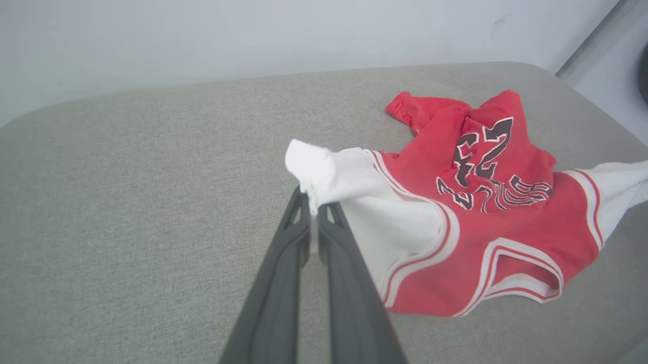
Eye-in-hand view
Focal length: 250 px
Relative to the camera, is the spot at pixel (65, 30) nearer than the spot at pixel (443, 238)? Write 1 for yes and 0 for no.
0
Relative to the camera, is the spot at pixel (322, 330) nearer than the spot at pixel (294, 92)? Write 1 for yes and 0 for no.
1
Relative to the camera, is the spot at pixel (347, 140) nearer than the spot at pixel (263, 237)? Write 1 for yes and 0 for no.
0
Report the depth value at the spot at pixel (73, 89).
0.510 metres
